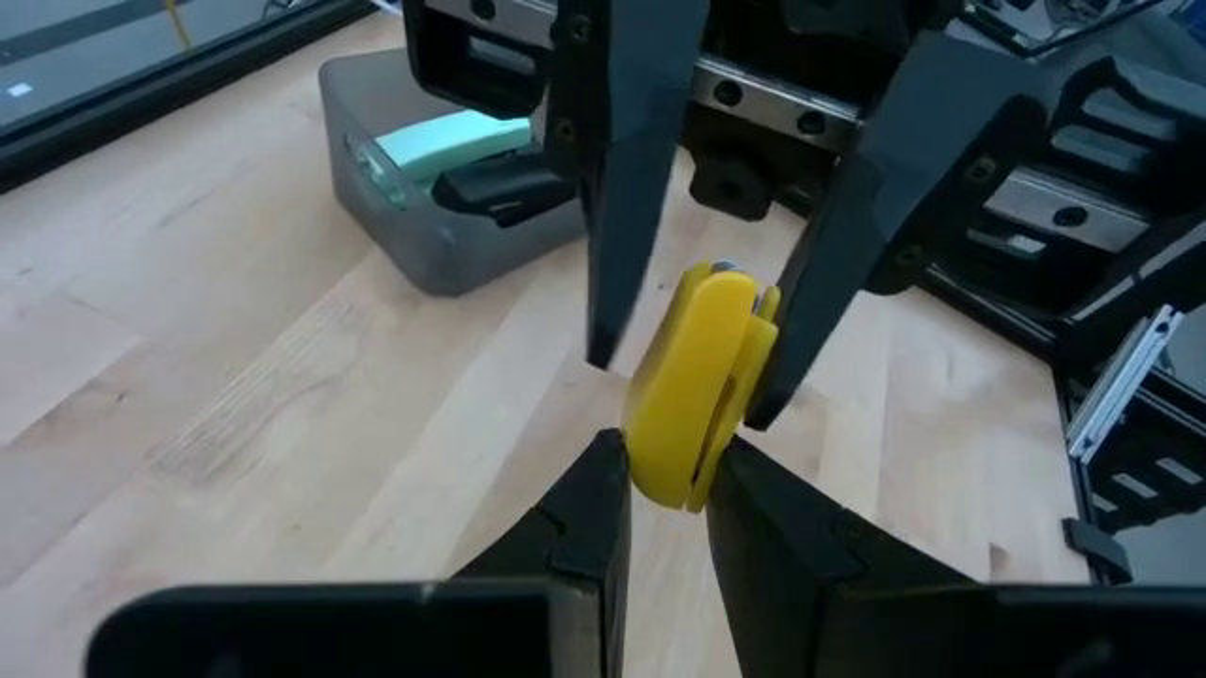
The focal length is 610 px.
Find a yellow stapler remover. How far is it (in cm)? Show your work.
Location: (698, 385)
Edge pixels: (644, 495), (744, 272)
Apparent span = √((744 - 644)² + (495 - 272)²) = 244 px
Physical span ≈ 3.9 cm
Depth = focal length · physical span / apparent span = 610 · 3.9 / 244 = 9.8 cm
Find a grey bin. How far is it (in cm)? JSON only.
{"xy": [424, 247], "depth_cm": 34.9}
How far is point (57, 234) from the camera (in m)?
0.317
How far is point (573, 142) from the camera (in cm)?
14.3
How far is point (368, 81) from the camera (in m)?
0.369
